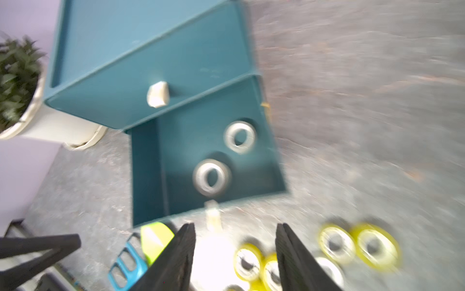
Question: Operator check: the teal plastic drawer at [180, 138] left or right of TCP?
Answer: Left.

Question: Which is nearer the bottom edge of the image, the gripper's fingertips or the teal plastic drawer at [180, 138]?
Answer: The gripper's fingertips are nearer the bottom of the image than the teal plastic drawer at [180, 138].

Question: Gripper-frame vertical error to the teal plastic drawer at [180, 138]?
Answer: 1 inch down.

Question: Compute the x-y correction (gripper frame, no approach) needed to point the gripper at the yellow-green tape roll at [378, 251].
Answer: 8 inches right, 6 inches down.

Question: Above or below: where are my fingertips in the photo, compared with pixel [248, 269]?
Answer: In the photo, the fingertips are above pixel [248, 269].

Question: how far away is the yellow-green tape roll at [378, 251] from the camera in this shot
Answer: Around 9 inches.

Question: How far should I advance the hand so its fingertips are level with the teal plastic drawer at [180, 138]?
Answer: Around 7 inches.

